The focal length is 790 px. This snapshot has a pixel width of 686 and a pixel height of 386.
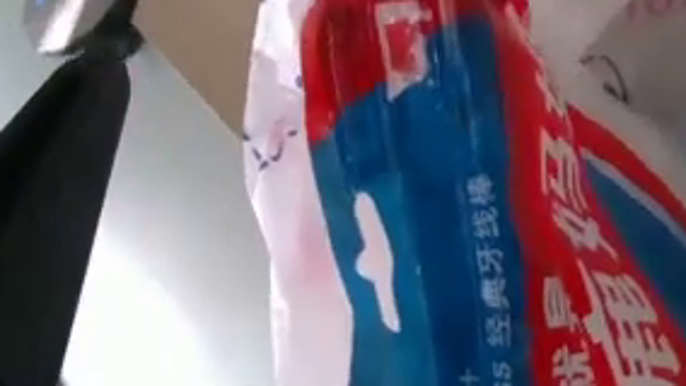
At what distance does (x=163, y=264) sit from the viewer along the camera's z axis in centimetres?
182.3

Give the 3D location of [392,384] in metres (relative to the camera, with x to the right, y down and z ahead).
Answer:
(0.011, 0.040, 0.171)

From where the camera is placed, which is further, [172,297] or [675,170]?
[172,297]

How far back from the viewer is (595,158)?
0.714ft

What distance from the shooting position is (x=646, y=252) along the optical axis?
0.679ft

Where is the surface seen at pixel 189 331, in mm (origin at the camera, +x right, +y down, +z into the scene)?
(-328, 294, 1756)

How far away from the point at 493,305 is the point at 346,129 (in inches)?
2.00

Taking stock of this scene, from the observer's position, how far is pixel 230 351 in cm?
166.1

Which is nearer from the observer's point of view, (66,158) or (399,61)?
(66,158)

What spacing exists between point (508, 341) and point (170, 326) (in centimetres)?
170.9

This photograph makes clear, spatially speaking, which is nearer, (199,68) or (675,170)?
(675,170)

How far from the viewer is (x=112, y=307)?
6.462 ft

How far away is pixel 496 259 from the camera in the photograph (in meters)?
0.17

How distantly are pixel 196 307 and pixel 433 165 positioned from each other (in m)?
1.62

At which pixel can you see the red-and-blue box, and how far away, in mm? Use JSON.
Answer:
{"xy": [496, 256], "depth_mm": 171}

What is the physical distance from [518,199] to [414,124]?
0.03m

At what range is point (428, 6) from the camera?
180mm

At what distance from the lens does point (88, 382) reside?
2033 millimetres
